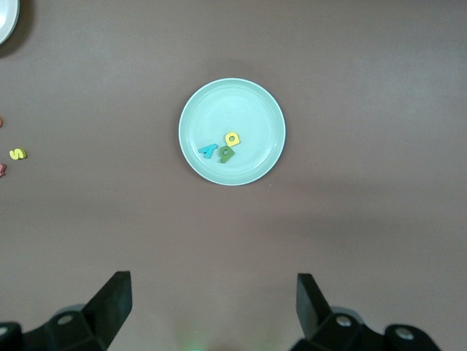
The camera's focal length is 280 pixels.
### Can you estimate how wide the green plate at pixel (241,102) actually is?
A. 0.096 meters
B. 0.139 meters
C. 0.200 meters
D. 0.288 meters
C

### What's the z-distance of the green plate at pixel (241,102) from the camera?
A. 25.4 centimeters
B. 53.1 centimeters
B

